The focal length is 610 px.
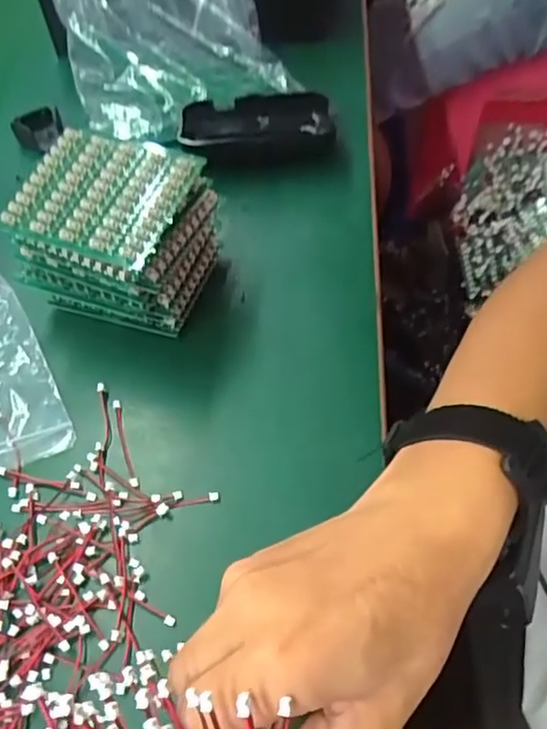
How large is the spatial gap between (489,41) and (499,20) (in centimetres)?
3.1

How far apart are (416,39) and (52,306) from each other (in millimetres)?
817

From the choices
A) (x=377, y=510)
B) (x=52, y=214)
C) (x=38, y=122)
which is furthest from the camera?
(x=38, y=122)

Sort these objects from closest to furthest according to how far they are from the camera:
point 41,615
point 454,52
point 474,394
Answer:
point 41,615, point 474,394, point 454,52

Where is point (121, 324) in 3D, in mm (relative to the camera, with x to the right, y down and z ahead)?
(-94, -20, 391)

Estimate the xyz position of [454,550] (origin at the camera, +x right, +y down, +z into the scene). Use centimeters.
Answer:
(6.4, 6.7, 20.3)

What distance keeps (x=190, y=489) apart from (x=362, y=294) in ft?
0.563

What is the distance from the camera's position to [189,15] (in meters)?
0.528

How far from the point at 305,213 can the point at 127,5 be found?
0.740 ft

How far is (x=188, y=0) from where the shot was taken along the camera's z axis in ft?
1.726

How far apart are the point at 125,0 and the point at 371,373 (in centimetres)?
35.7

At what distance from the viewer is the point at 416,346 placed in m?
0.846

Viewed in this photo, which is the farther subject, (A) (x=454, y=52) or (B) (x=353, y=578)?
(A) (x=454, y=52)

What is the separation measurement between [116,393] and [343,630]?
0.229 meters

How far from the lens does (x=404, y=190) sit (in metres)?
1.337

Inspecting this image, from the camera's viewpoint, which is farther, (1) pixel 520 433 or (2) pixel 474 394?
(2) pixel 474 394

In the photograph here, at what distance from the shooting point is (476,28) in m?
1.001

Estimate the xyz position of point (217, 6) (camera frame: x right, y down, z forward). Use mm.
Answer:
(-41, -259, 525)

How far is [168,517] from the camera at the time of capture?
312 millimetres

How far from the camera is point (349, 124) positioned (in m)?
0.628

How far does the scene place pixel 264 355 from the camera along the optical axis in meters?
0.382

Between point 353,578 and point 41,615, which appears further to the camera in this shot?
point 41,615

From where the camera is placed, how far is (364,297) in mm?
404
